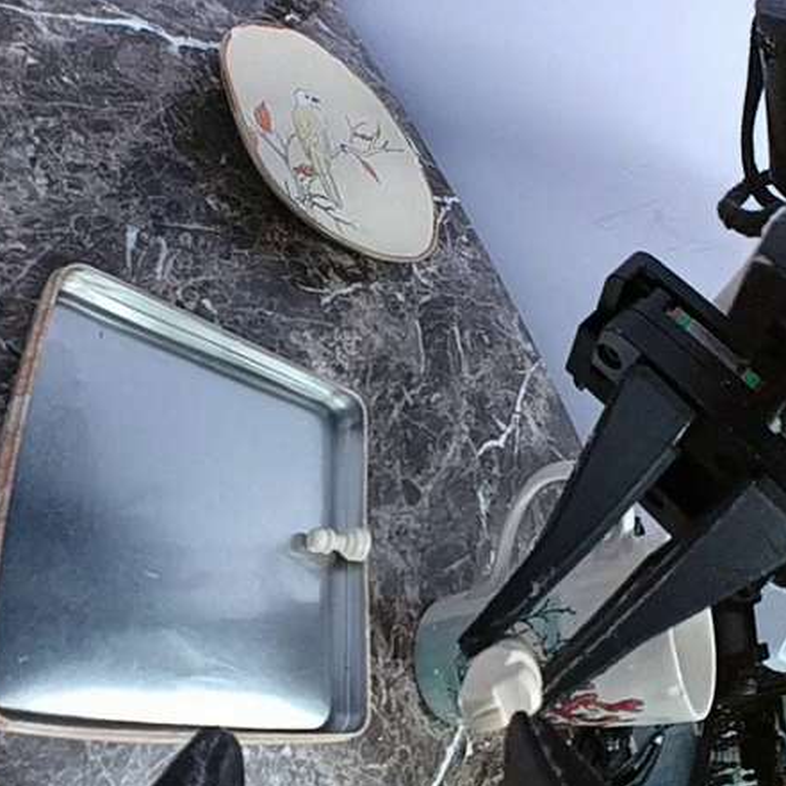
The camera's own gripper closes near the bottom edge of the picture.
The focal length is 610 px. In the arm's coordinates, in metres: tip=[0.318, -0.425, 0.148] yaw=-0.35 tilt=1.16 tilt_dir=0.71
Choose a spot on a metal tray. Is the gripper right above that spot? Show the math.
Metal tray: pixel (152, 603)
Going straight down, the gripper lands at: (87, 728)
Gap right in the image: about 0.026 m
Gap up in the image: about 0.049 m
Image right, in the arm's axes = (cos(yaw), sin(yaw)) = (cos(-0.35), sin(-0.35)) = (0.939, -0.343)
Image up, in the arm's axes = (-sin(yaw), cos(yaw)) = (0.343, 0.939)
Move = gap right * image right + gap up * image up = 0.026 * (0.939, -0.343) + 0.049 * (0.343, 0.939) = (0.041, 0.037) m
Target = tip + move = (0.318, -0.425) + (0.041, 0.037) = (0.359, -0.388) m
Distance to move = sqrt(0.041^2 + 0.037^2) = 0.055 m
Lined up (within 0.02 m)? 0.055 >= 0.02, so no
